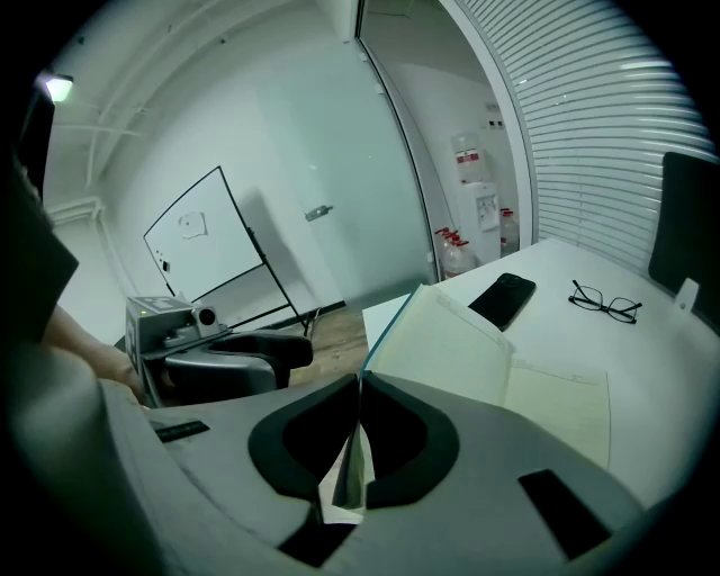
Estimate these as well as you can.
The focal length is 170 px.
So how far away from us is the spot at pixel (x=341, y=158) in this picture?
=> 103.1 centimeters
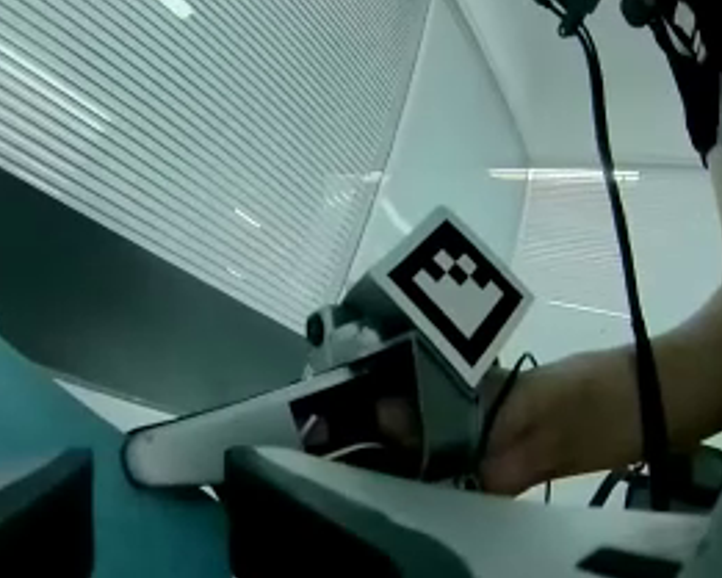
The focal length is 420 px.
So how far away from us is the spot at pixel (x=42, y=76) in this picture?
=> 42.9 centimeters
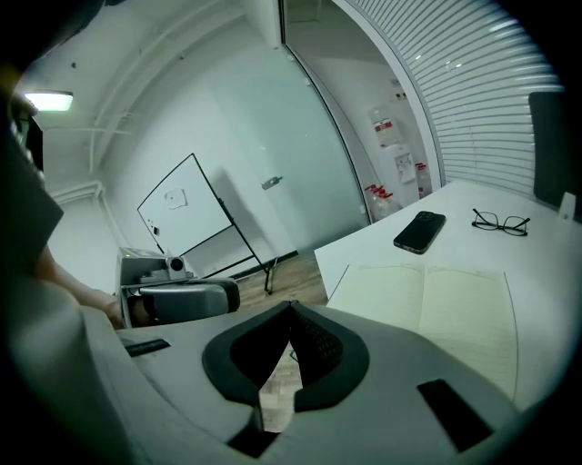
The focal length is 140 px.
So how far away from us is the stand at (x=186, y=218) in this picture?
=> 133.4 centimeters
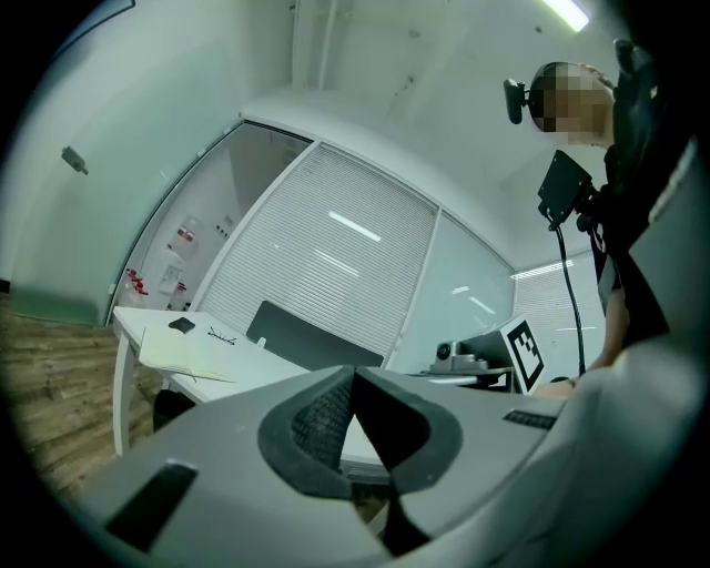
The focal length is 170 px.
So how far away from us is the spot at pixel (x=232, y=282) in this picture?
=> 89.6 centimeters
